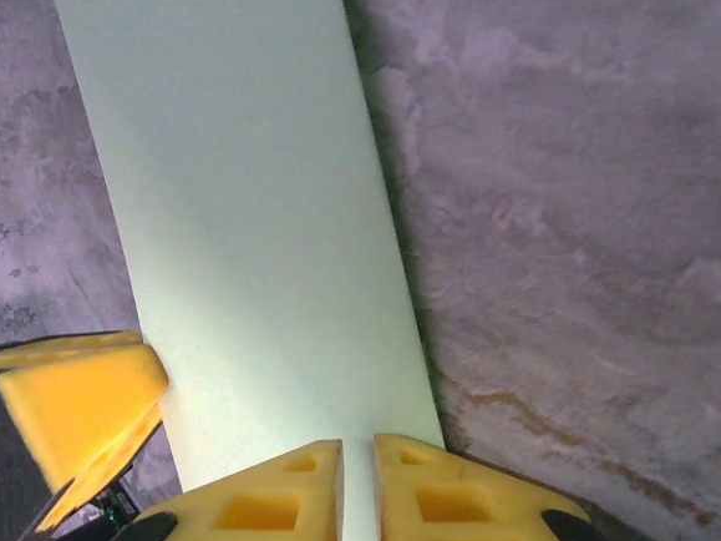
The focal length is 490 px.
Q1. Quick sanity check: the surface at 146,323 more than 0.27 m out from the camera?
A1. no

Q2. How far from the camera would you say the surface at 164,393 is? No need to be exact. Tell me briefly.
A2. The surface at 164,393 sits about 0.15 m away.

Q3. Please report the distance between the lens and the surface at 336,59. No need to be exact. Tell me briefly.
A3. That's 0.08 m.

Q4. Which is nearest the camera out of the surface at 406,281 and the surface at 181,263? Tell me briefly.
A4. It looks like the surface at 406,281 is nearer.

